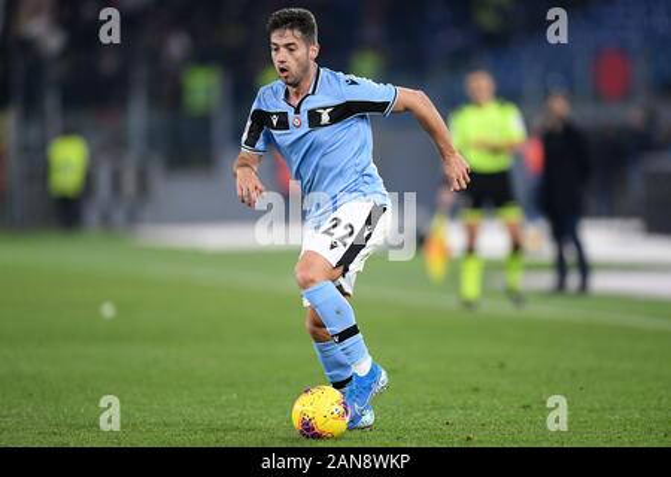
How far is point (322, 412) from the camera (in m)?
9.42
